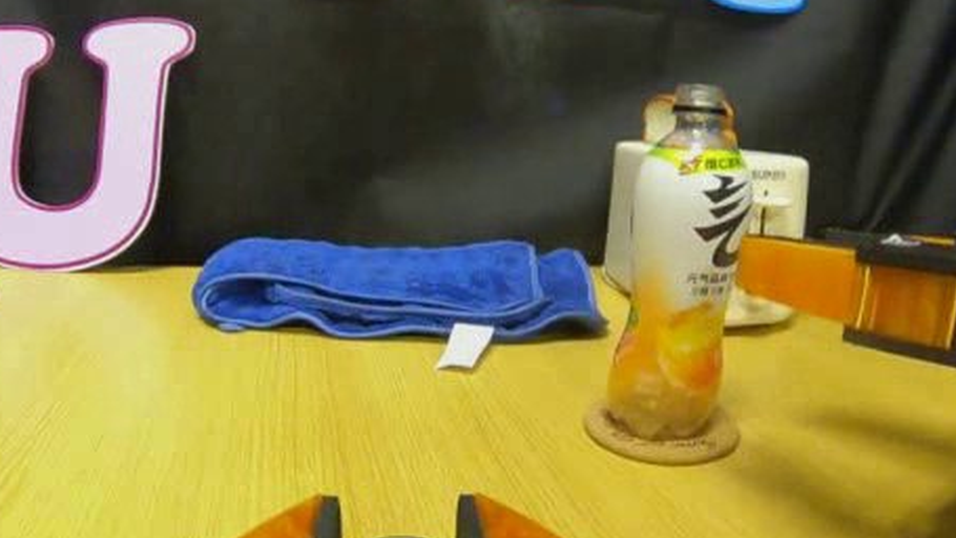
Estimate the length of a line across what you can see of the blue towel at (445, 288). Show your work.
Real span ≈ 32.5 cm
Edges: (196, 286), (591, 290)
Apparent span = √((591 − 196)² + (290 − 286)²) = 395 px
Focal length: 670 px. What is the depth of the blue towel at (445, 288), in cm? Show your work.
Distance from the camera = focal length × real span ÷ apparent span = 670 × 32.5 ÷ 395 = 55.1 cm
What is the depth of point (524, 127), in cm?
68.3
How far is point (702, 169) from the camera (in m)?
0.282
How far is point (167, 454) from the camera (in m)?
0.290
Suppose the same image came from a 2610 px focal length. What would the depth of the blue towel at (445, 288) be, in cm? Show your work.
Distance from the camera = focal length × real span ÷ apparent span = 2610 × 32.5 ÷ 395 = 214.7 cm
